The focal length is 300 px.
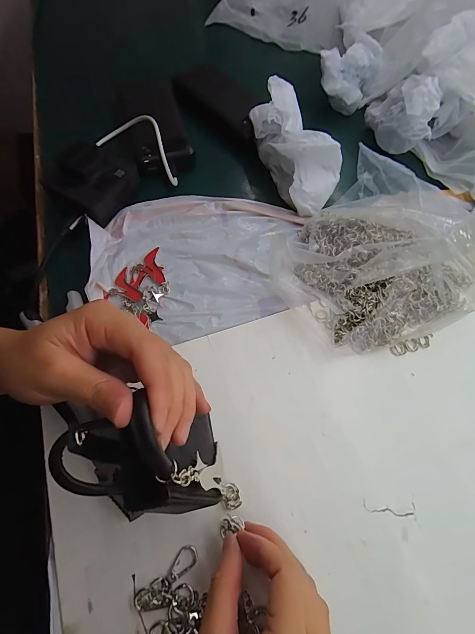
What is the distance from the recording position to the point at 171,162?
0.36 metres

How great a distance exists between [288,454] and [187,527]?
96 mm

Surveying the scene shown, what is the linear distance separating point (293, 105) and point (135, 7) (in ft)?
1.94

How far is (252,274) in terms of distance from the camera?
1.057 feet

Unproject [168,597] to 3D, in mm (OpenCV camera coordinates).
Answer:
(-48, 195, 209)

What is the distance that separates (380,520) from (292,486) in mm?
72

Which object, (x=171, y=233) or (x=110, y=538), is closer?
(x=110, y=538)

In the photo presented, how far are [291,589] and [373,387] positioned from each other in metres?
0.17

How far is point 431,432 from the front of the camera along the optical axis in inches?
10.52

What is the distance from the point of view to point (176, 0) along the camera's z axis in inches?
25.52

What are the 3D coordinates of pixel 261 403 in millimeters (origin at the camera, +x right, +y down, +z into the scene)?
(21, 78, 272)

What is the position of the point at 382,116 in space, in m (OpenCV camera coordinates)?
(0.185, -0.256, 0.384)

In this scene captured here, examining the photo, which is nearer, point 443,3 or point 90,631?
point 90,631

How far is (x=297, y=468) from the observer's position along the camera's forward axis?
25.1 cm

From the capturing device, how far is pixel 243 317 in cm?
30.2

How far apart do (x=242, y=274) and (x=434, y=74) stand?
0.32m

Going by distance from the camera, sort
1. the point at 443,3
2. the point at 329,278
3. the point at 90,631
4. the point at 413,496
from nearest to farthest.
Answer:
the point at 90,631 < the point at 413,496 < the point at 329,278 < the point at 443,3

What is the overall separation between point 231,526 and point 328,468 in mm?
91

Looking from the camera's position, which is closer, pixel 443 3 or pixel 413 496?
pixel 413 496

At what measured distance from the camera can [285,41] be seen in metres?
0.49

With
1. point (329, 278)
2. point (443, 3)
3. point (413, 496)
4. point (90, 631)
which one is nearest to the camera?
point (90, 631)

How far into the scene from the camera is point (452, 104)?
386 millimetres

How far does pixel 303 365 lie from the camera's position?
28.6 cm
